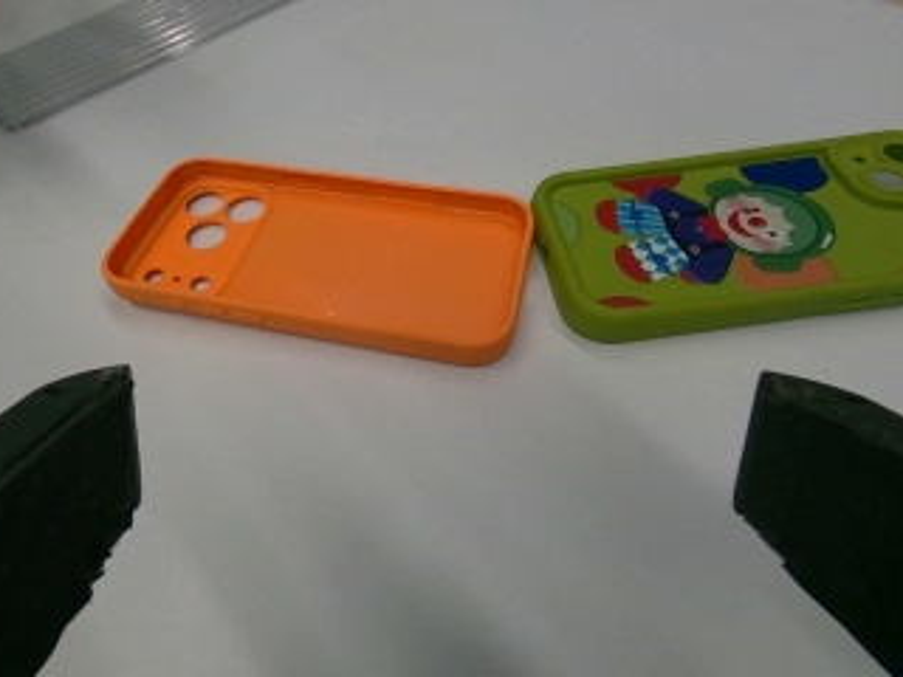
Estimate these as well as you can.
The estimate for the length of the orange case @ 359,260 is 0.157 meters.
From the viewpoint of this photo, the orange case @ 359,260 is 0.233 meters away.
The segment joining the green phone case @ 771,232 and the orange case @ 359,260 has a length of 0.143 meters.
